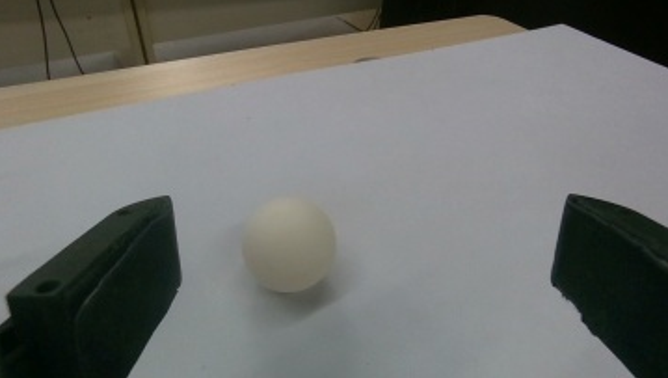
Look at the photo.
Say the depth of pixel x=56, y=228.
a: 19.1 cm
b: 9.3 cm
a
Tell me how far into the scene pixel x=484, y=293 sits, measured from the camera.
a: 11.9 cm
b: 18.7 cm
b
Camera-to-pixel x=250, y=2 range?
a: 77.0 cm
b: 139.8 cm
b
